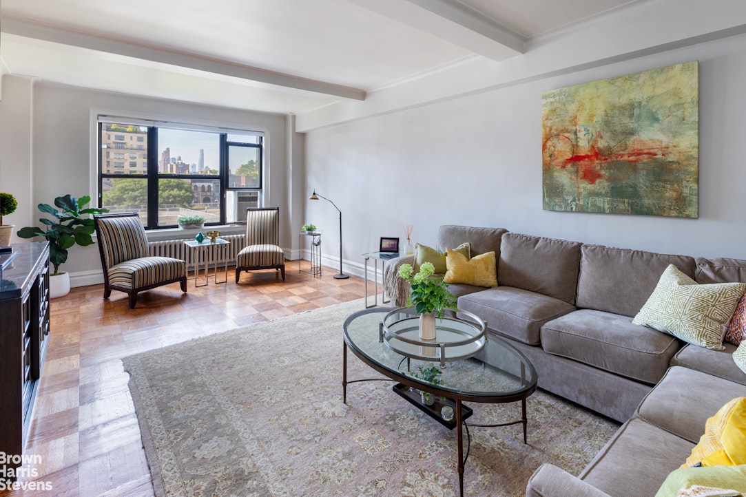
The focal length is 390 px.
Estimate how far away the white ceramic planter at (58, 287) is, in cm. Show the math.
Opposite edges: (59, 272), (59, 297)
Real span ≈ 29.4 cm
Span in the image = 297 − 272 = 25 px
Depth = focal length × real span ÷ span in the image = 390 × 29.4 ÷ 25 = 458.6 cm
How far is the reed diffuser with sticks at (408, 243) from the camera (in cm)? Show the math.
Opposite edges: (409, 224), (408, 255)
Real span ≈ 37.2 cm
Span in the image = √((409 − 408)² + (255 − 224)²) = 31 px
Depth = focal length × real span ÷ span in the image = 390 × 37.2 ÷ 31 = 468.0 cm
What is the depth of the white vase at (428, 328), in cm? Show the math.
Opposite edges: (427, 312), (427, 340)
Real span ≈ 16.1 cm
Span in the image = 340 − 312 = 28 px
Depth = focal length × real span ÷ span in the image = 390 × 16.1 ÷ 28 = 224.3 cm
